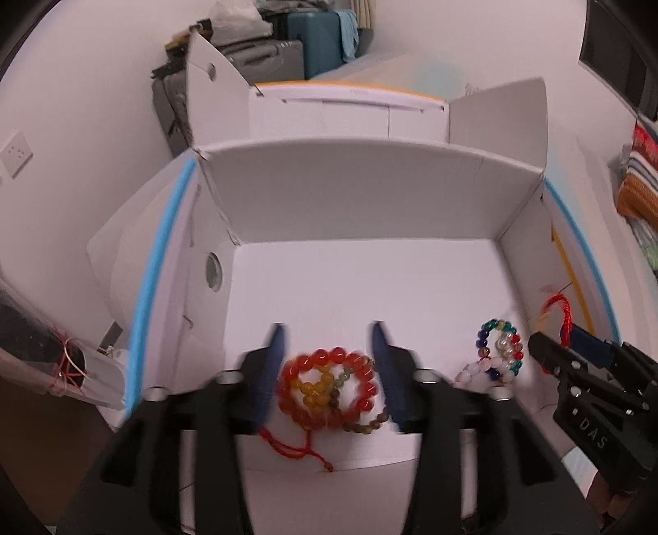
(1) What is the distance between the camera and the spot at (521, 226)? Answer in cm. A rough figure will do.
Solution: Somewhere near 23 centimetres.
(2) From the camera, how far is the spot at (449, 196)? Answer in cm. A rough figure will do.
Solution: Looks like 22 centimetres.
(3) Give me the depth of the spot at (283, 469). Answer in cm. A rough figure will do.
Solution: Somewhere near 15 centimetres.
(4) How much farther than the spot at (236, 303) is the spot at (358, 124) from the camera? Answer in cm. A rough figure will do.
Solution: The gap is 13 centimetres.
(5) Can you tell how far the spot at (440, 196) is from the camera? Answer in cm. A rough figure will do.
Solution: About 22 centimetres from the camera.
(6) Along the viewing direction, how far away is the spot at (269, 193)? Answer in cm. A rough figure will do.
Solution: Around 20 centimetres.
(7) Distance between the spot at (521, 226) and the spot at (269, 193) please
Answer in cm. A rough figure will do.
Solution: The distance is about 28 centimetres.
